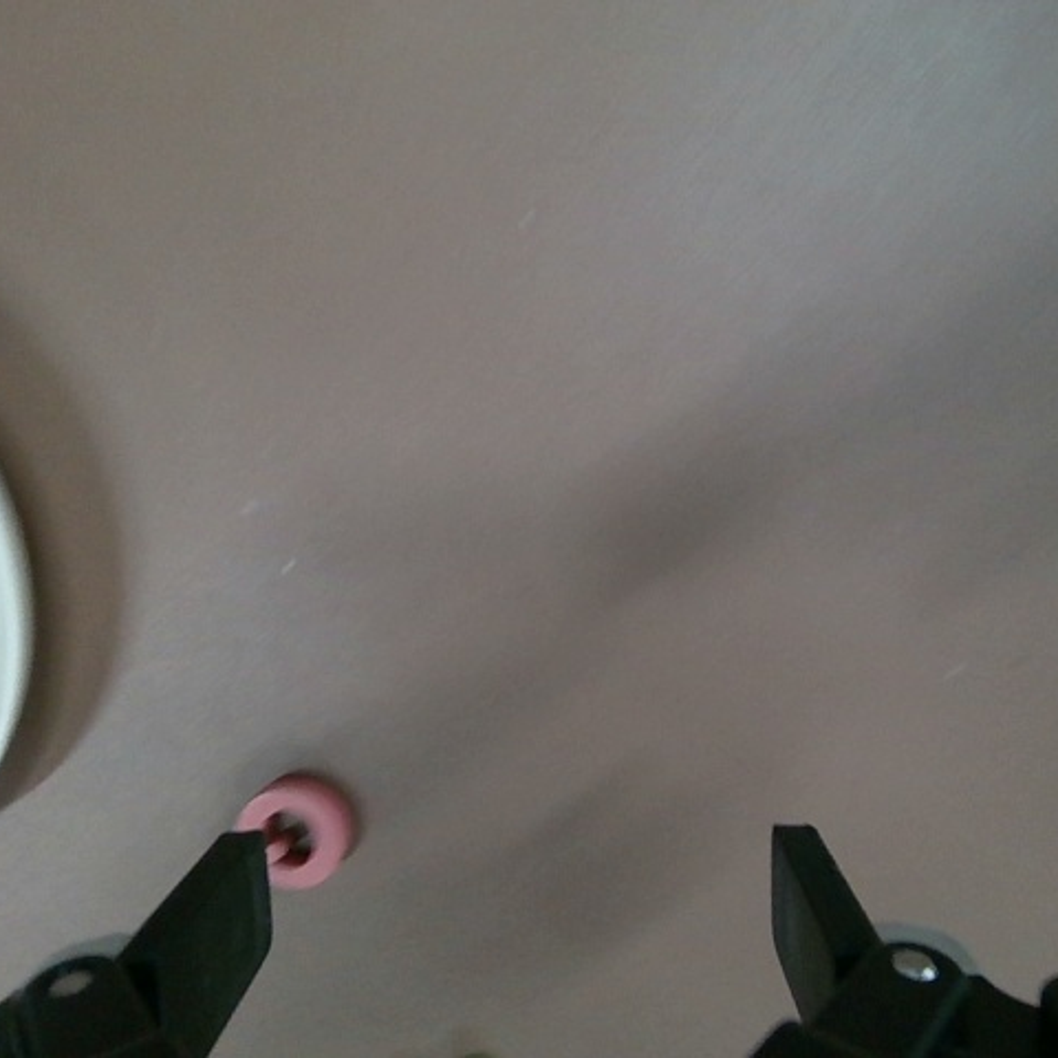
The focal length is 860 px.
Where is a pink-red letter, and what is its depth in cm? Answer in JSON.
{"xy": [298, 832], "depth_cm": 26.4}
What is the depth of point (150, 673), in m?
0.259
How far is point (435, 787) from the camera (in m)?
0.260
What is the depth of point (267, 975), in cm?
27.4
